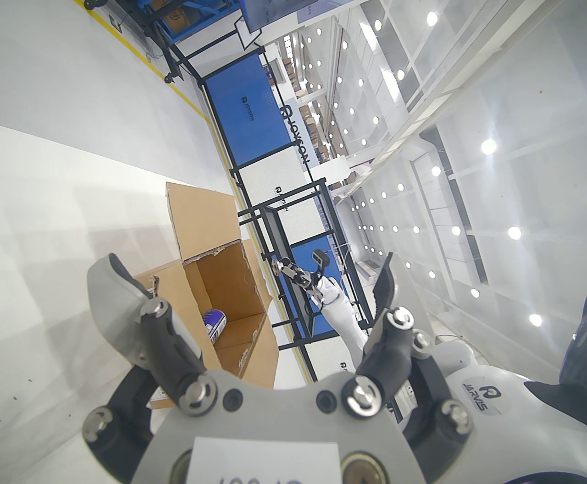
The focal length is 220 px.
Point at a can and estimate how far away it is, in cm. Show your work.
Pixel: (214, 322)
Endpoints: (211, 309), (220, 334)
Size in the image = sqrt((220 - 211)^2 + (334 - 309)^2) = 27 px
Physical size ≈ 6.8 cm
Depth = focal length * physical size / size in the image = 220 * 6.8 / 27 = 55.4 cm
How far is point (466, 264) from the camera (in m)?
4.59
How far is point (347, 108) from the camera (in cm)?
540.4
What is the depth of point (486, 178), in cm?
383.1
